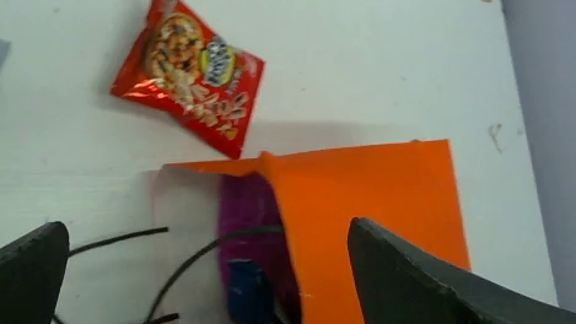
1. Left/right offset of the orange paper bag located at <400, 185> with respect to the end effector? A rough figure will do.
14 cm to the right
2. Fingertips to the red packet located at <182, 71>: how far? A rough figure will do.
29 cm
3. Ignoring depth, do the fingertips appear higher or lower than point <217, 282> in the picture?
higher
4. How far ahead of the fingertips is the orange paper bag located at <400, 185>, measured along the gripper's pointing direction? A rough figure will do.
15 cm
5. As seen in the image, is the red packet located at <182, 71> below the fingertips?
no
